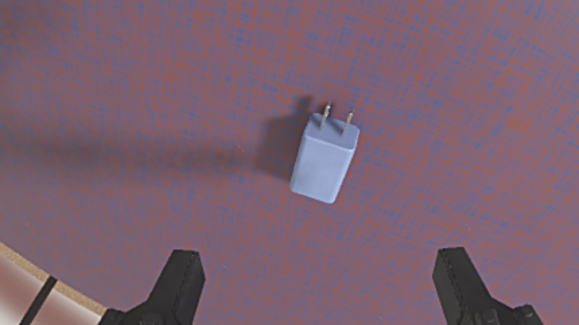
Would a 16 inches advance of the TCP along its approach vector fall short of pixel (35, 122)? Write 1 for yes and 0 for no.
0

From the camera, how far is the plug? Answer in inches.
about 8.3 inches

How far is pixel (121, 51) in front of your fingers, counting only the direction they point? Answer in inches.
about 4.7 inches

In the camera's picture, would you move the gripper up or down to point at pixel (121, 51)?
up

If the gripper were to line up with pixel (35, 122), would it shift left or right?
left

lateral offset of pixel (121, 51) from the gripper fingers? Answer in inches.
5.1 inches to the left

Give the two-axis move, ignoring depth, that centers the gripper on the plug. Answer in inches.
0.1 inches to the right, 0.4 inches up

